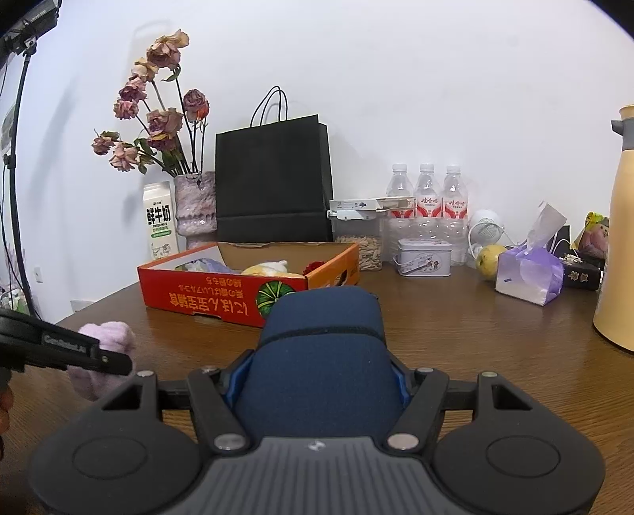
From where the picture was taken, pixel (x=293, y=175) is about twenty-two inches away.
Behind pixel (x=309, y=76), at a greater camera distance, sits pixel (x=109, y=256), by eleven inches.
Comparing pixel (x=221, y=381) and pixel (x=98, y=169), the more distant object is pixel (x=98, y=169).
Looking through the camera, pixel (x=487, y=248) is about nineteen inches away.
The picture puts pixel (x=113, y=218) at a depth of thirty-two inches.
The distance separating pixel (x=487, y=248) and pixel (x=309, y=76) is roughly twenty-two inches.
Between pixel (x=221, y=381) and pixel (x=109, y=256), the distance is forty-two inches.
